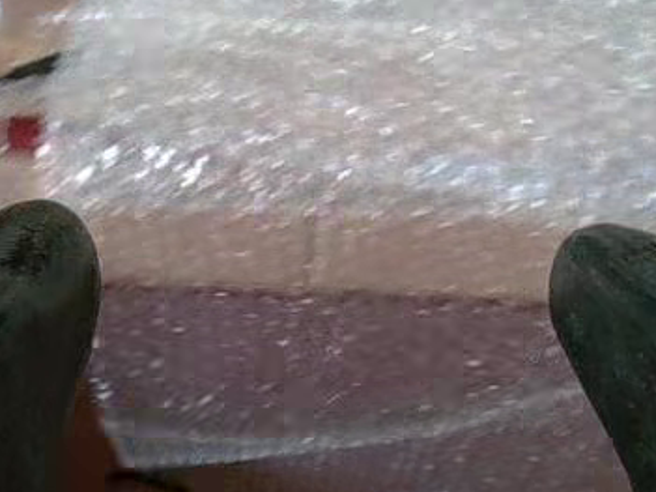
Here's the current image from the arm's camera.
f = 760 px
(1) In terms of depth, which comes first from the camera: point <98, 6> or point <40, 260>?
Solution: It looks like point <40, 260> is nearer.
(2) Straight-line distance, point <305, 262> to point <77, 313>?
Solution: That's roughly 21.5 cm.
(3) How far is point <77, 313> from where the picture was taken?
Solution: Estimated at 9.1 cm.
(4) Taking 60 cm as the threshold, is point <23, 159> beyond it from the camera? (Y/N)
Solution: N.
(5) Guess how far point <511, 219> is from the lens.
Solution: Its depth is about 28.6 cm.
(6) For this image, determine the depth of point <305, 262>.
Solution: Roughly 30.5 cm.
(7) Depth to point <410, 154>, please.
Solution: Maybe 28.3 cm.
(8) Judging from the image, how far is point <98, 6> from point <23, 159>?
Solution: The distance is about 8.6 cm.
